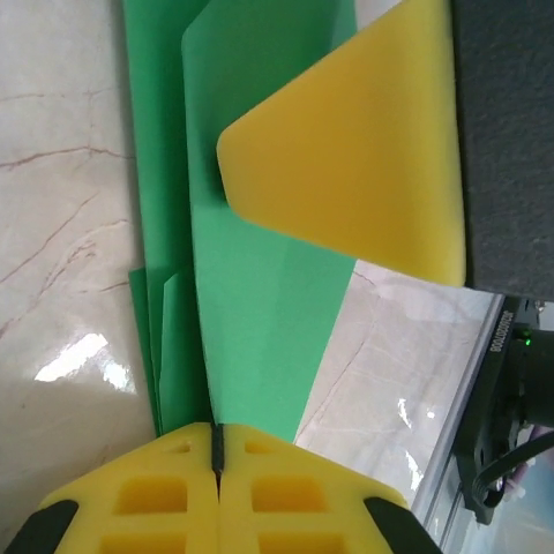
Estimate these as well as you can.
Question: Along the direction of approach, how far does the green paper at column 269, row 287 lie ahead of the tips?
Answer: About 2.8 cm along the axis.

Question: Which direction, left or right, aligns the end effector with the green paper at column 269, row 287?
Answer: Right!

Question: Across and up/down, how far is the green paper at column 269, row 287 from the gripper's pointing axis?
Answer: The gripper should go 1.2 cm to the right and 2.3 cm up.

